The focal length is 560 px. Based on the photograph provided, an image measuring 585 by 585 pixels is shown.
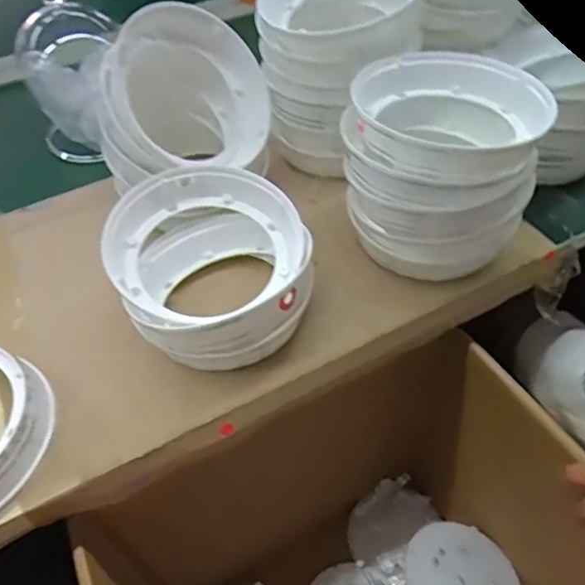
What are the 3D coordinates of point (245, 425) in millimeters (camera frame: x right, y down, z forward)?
(-37, 106, 447)

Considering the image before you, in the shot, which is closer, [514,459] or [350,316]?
[350,316]

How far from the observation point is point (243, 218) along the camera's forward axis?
0.52m

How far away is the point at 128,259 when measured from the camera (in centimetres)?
47.3

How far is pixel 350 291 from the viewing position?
517mm

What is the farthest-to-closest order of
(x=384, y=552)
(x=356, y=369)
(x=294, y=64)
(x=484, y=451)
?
(x=384, y=552) → (x=484, y=451) → (x=294, y=64) → (x=356, y=369)

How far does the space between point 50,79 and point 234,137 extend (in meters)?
0.21

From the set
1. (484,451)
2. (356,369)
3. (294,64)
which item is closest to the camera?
(356,369)

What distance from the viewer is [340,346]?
47.2 cm

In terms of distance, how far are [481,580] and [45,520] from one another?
458 mm

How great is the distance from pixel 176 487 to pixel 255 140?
49.2cm

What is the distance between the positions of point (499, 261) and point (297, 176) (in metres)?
0.23

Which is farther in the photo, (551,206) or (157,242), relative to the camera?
(551,206)

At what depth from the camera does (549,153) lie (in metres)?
0.52

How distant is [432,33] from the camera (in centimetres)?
55.9

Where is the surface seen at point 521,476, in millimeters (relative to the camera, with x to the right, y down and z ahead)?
(234, 188, 573)

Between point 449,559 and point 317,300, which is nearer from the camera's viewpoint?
point 317,300

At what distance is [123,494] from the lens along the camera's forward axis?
426 mm

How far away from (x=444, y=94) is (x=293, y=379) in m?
0.29

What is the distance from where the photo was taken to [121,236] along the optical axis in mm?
464

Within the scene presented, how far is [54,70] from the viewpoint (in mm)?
589

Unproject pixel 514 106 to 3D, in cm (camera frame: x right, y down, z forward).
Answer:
(18.5, -15.5, 46.8)

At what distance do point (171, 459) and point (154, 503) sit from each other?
14.99 inches
